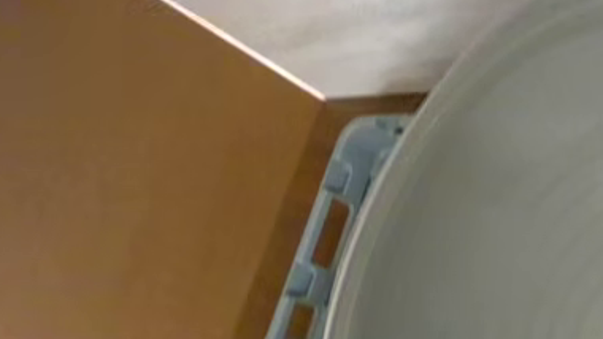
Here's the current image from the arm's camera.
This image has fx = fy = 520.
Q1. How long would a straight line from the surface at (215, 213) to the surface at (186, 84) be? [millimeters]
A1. 153 millimeters.

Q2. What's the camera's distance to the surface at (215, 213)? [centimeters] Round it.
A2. 62 centimeters.

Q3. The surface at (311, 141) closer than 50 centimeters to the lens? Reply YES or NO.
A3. NO.

